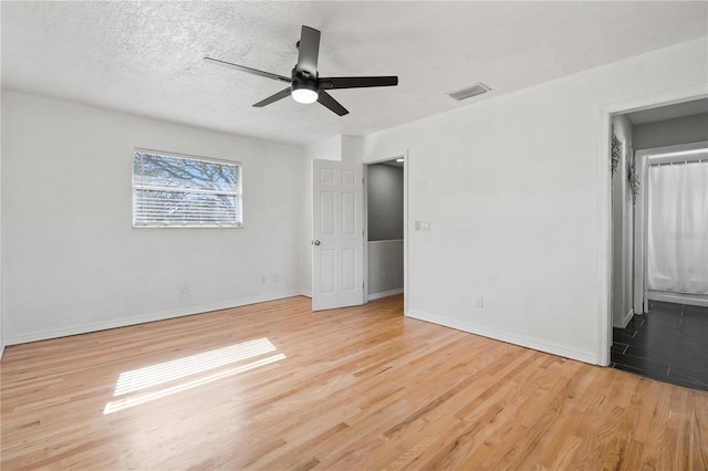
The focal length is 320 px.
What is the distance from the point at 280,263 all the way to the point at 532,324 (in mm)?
3820

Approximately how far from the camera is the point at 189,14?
2.08 m

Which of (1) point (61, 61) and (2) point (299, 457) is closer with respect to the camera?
(2) point (299, 457)

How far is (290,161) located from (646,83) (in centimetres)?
461

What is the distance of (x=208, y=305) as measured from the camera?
467 centimetres

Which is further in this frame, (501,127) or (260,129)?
(260,129)

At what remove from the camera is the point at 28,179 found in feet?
11.2

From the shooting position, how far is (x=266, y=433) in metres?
1.88

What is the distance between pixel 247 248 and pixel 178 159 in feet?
5.22

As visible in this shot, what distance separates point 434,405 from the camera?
2168 mm

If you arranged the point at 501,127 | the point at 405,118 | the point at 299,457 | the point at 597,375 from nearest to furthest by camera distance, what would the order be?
1. the point at 299,457
2. the point at 597,375
3. the point at 501,127
4. the point at 405,118

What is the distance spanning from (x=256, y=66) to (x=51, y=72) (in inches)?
75.0

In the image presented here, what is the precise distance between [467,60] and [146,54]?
2.62 metres

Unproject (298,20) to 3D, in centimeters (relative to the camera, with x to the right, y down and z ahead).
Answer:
(-37, -143, 212)

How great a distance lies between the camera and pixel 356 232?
16.1 ft

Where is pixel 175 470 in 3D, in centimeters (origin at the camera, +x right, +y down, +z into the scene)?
(-89, 117, 158)

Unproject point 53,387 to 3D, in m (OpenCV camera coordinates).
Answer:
(-2.29, 1.16, 2.44)

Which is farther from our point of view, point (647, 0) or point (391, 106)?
point (391, 106)

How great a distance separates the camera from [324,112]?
3.88 metres

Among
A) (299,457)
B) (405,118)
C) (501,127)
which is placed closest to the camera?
(299,457)

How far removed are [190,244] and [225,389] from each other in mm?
2703

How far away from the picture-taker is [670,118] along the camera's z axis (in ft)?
13.1

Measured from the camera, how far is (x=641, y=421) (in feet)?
6.50
